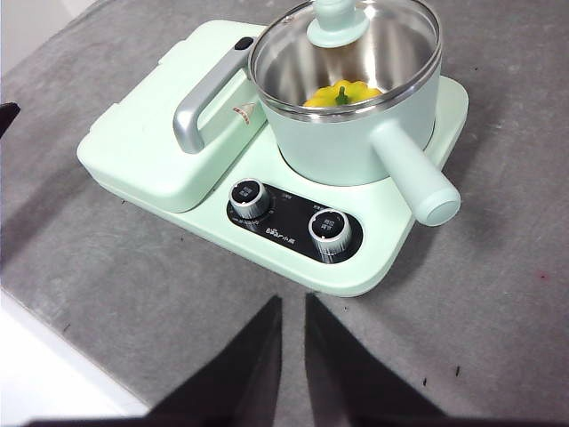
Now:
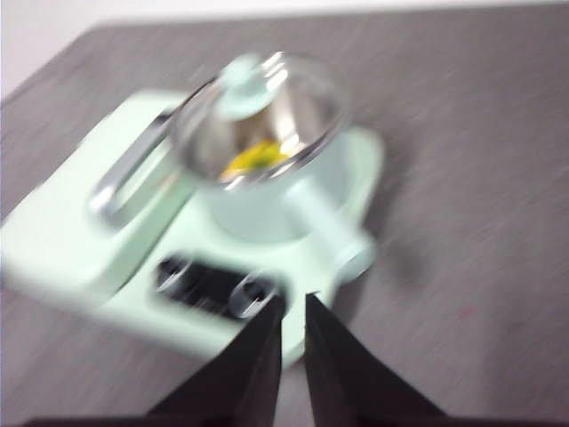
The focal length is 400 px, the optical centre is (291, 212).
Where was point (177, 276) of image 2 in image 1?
[248, 204]
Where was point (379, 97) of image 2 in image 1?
[467, 44]
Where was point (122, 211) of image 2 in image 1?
[198, 136]
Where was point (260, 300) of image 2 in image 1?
[327, 237]
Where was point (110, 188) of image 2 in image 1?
[189, 110]
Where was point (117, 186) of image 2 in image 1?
[197, 109]
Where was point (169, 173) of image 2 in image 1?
[244, 103]
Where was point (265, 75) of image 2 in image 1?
[362, 1]
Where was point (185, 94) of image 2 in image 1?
[256, 27]
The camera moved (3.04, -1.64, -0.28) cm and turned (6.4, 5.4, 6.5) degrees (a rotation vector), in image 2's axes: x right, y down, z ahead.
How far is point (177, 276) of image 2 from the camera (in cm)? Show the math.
Same point in image 1: (248, 204)
Lens distortion: small
Corrected for the turn = (248, 204) rotated by (-6.4, -5.4, -6.5) degrees = (211, 256)
Disparity in x = 211 - 177 = 34 px
Pixels from centre = 211 - 291 = -80 px
Depth = (focal length · move right - pixels from centre · move ahead) / disparity = (400 · 3.04 - (-80) · (-0.28)) / 34 = (1216 - 22.4) / 34 = 1193.6 / 34 = 35.1 cm
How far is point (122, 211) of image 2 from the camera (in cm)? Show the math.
Same point in image 1: (198, 136)
Lens distortion: small
Corrected for the turn = (198, 136) rotated by (-6.4, -5.4, -6.5) degrees = (153, 193)
Disparity in x = 153 - 122 = 31 px
Pixels from centre = 153 - 291 = -138 px
Depth = (focal length · move right - pixels from centre · move ahead) / disparity = (400 · 3.04 - (-138) · (-0.28)) / 31 = (1216 - 38.64) / 31 = 1177.36 / 31 = 38.0 cm
